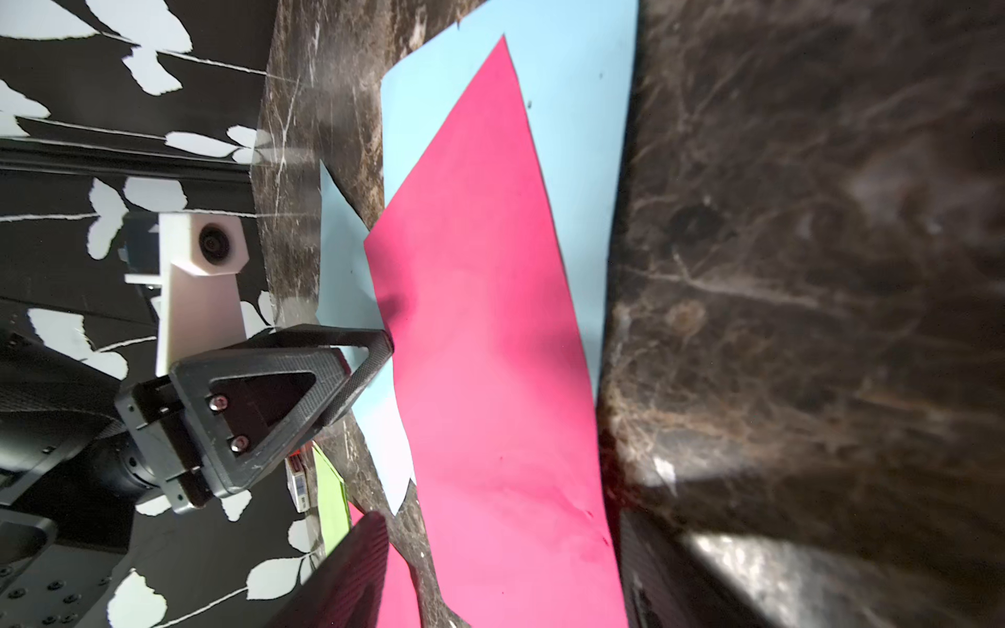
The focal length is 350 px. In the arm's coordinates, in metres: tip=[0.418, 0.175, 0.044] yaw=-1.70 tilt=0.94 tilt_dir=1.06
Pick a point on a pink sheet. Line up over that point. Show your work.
Pink sheet: at (493, 393)
Where the gripper would land: (567, 485)
Error right in the image ≈ -0.037 m
Error up in the image ≈ 0.018 m
Image right, in the arm's axes = (cos(yaw), sin(yaw)) = (cos(-1.70), sin(-1.70)) = (-0.129, -0.992)
Image up, in the arm's axes = (-sin(yaw), cos(yaw)) = (0.992, -0.129)
Move = error right · image right + error up · image up = -0.037 · (-0.129, -0.992) + 0.018 · (0.992, -0.129) = (0.023, 0.034) m
New position = tip + move = (0.418, 0.175) + (0.023, 0.034) = (0.441, 0.209) m
Distance to move = √(0.023² + 0.034²) = 0.041 m
Already lined up (within 0.02 m)? 0.041 ≥ 0.02, so no
